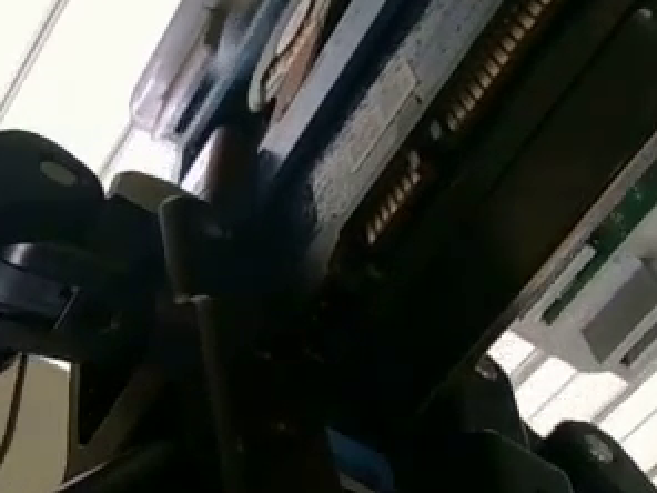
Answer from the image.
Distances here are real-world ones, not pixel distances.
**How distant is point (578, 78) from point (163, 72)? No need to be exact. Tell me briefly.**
They're about 0.21 m apart.

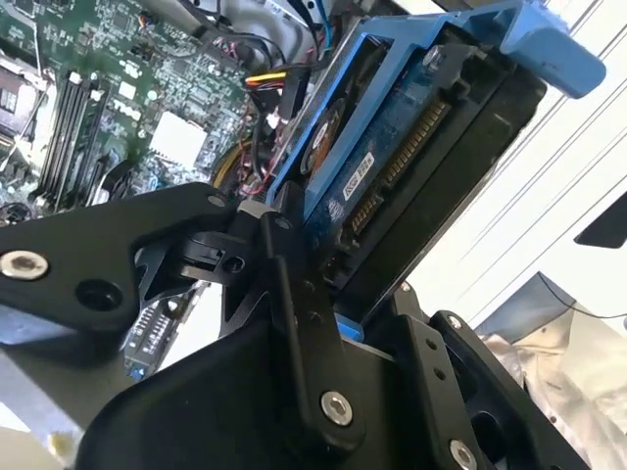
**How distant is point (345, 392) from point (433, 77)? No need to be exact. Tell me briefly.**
They're about 0.08 m apart.

